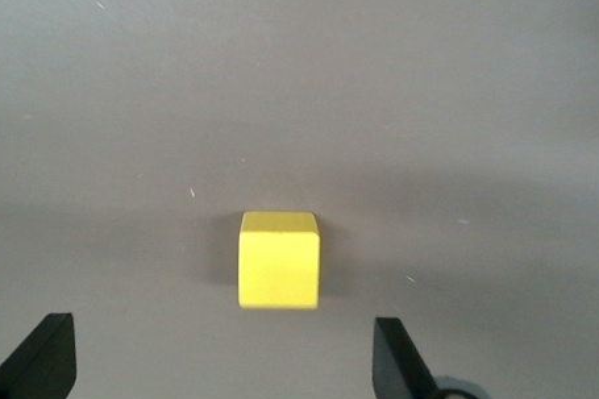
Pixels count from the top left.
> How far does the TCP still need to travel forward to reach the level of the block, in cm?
around 14.4 centimeters
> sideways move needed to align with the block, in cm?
2.2 centimeters right
